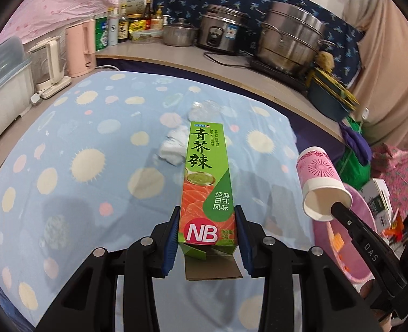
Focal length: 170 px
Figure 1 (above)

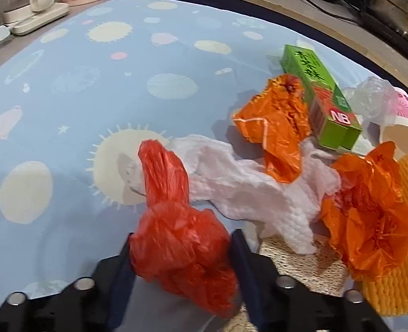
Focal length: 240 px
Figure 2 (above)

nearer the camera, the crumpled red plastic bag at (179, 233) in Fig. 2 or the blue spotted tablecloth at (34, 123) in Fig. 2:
crumpled red plastic bag
